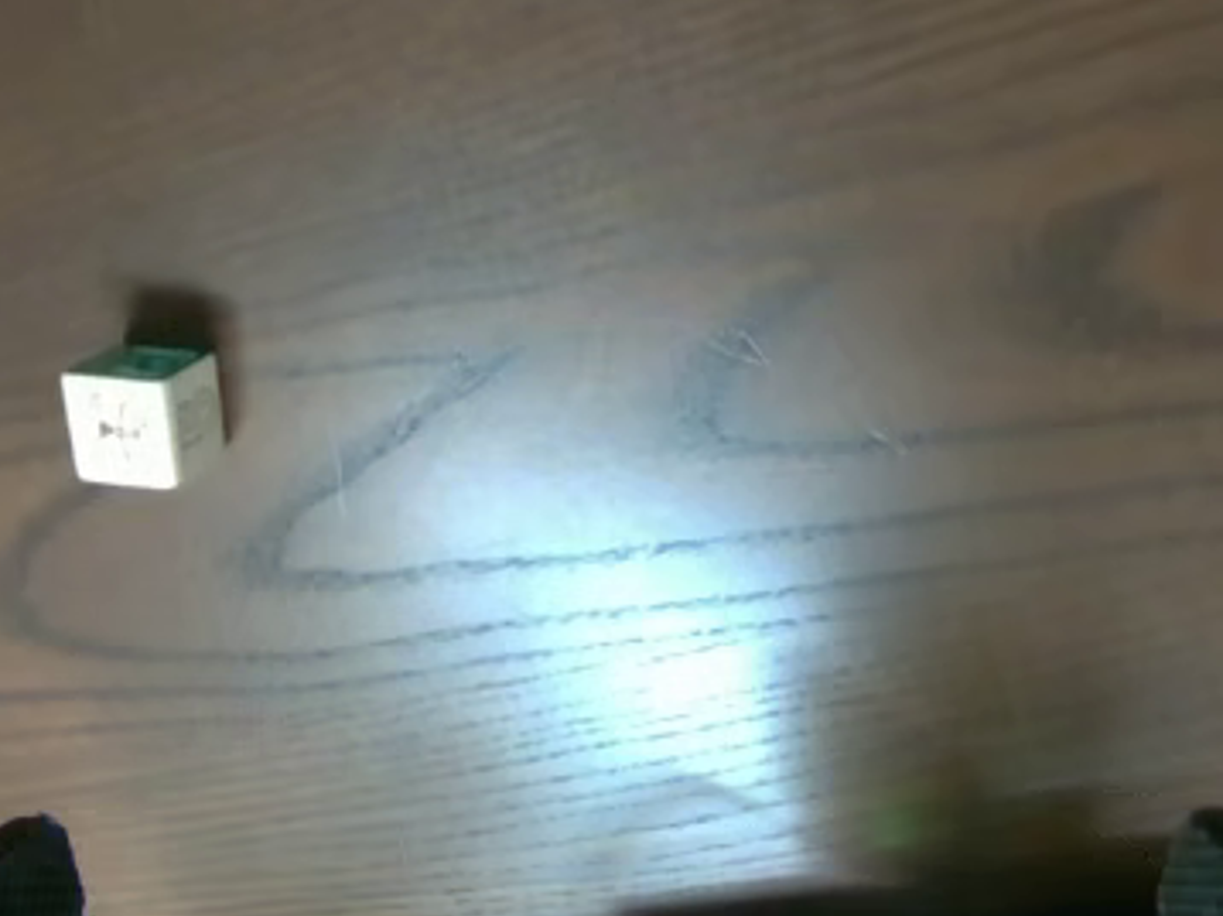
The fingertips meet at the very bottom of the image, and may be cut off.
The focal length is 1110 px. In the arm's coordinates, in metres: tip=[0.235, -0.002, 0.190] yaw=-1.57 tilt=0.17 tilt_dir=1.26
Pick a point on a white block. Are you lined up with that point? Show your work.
White block: pixel (141, 391)
Spot straight below the gripper: (736, 334)
Error right in the image ≈ -0.151 m
Error up in the image ≈ -0.015 m
Image right, in the arm's axes = (cos(yaw), sin(yaw)) = (cos(-1.57), sin(-1.57)) = (0.001, -1.000)
Image up, in the arm's axes = (-sin(yaw), cos(yaw)) = (1.000, 0.001)
Move = error right × image right + error up × image up = -0.151 × (0.001, -1.000) + (-0.015) × (1.000, 0.001) = (-0.015, 0.151) m
Target = tip + move = (0.235, -0.002) + (-0.015, 0.151) = (0.220, 0.149) m
Distance to move = √((-0.015)² + 0.151²) = 0.152 m
Lined up (within 0.02 m)? 0.152 ≥ 0.02, so no
